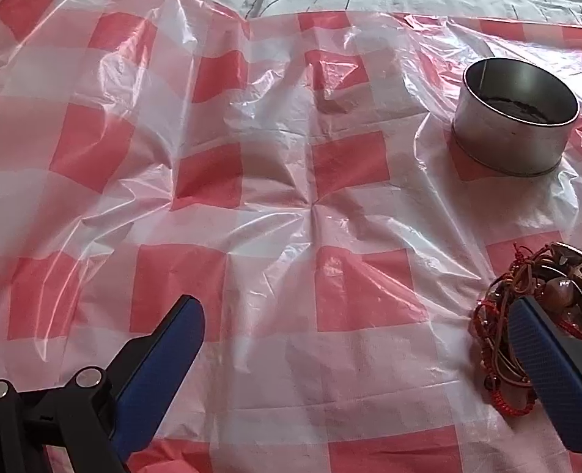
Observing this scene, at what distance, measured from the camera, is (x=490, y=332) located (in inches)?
6.33

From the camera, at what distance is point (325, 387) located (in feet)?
0.548

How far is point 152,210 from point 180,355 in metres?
0.178

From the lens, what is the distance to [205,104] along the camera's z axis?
0.304 metres

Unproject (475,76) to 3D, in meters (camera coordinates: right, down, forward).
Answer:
(0.147, -0.129, 0.259)

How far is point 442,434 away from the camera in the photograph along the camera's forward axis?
0.142 meters

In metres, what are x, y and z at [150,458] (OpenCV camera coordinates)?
(-0.073, 0.110, 0.155)

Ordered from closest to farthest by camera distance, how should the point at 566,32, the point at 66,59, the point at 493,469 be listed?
the point at 493,469, the point at 66,59, the point at 566,32

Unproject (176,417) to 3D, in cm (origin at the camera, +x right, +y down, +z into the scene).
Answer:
(-5.9, 9.0, 16.7)

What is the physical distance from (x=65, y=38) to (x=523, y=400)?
1.243 feet

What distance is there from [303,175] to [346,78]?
0.357ft

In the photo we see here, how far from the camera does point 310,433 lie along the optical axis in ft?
0.514

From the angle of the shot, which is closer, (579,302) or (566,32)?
(579,302)

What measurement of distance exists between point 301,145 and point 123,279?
163 millimetres

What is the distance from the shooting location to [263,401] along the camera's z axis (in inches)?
6.61

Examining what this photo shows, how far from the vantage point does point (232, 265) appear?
219 millimetres

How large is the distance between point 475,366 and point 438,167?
0.480ft

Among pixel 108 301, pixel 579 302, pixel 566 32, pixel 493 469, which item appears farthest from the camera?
pixel 566 32

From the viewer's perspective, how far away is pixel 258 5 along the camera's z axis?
0.448 meters

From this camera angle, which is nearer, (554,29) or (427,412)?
(427,412)

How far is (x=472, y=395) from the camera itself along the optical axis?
153 millimetres

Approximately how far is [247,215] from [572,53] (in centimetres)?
42.2

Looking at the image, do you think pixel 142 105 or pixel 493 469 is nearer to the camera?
pixel 493 469
